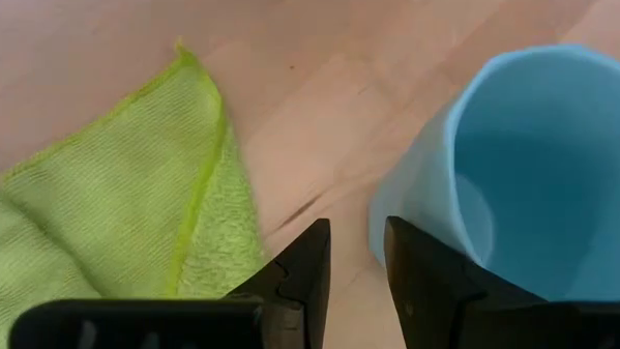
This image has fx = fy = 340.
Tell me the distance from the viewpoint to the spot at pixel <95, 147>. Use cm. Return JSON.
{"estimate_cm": 16}
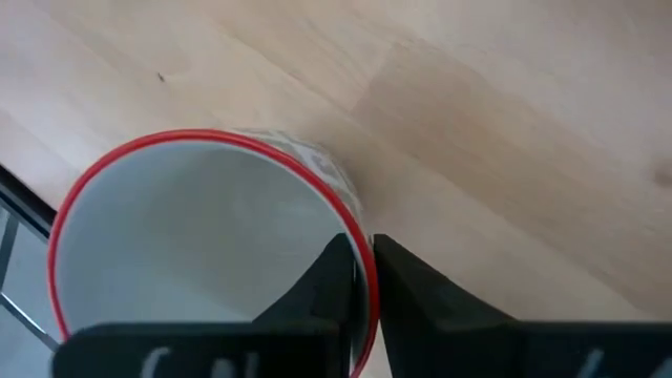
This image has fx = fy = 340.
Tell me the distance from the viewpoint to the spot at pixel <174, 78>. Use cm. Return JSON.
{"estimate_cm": 20}
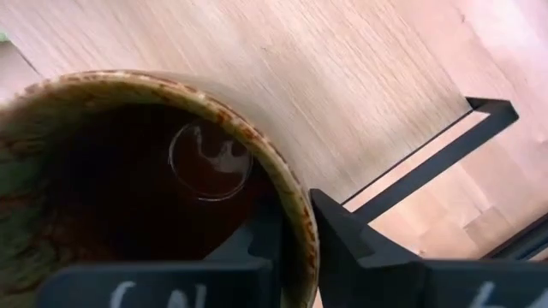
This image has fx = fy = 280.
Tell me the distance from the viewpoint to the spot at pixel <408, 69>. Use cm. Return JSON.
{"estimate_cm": 17}
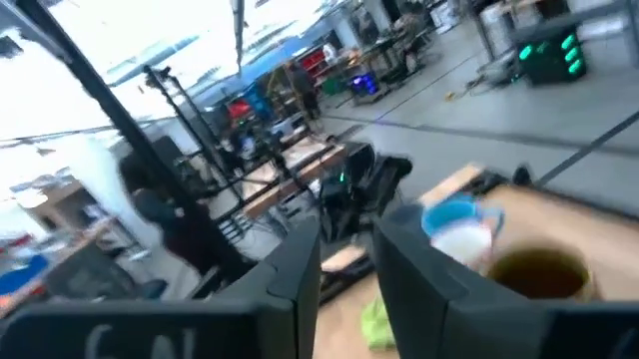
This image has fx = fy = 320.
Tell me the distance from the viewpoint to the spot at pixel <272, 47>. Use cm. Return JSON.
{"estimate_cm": 508}
